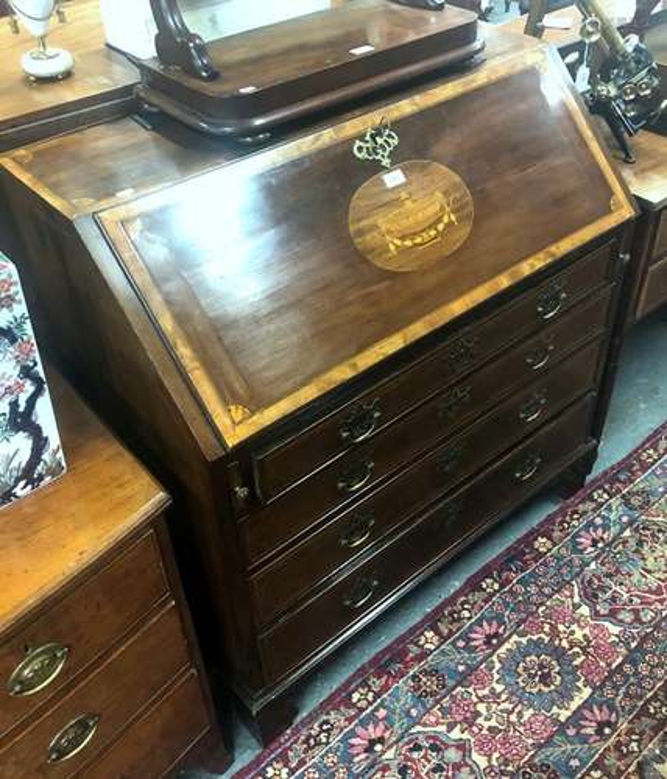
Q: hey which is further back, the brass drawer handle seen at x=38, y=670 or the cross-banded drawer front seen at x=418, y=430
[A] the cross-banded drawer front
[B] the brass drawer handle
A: [A]
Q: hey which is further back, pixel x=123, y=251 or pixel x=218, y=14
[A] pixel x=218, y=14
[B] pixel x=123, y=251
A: [A]
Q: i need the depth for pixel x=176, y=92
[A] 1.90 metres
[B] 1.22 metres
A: [A]
